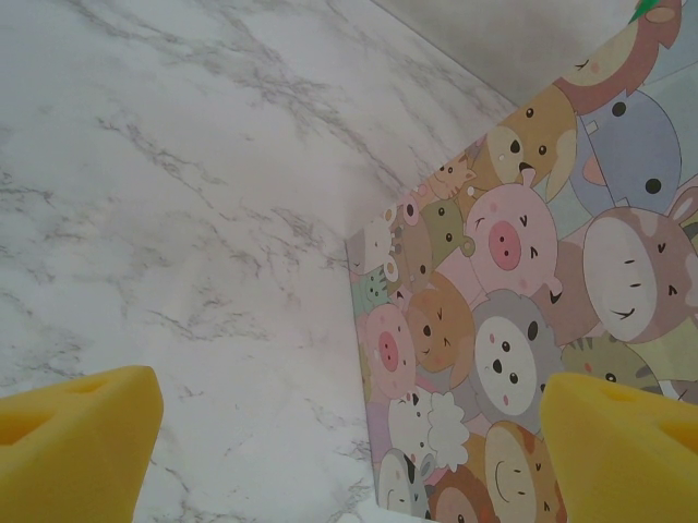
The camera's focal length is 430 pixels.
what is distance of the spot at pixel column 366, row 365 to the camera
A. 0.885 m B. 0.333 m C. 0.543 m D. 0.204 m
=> B
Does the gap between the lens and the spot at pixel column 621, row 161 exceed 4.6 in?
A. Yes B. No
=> A
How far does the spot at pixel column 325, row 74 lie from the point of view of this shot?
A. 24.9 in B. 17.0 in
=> B
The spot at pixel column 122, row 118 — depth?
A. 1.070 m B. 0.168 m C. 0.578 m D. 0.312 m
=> D
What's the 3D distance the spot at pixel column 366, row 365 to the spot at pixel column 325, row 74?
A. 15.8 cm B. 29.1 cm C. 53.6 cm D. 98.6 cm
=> B
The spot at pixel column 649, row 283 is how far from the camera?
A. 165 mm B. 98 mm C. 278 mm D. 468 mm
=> A
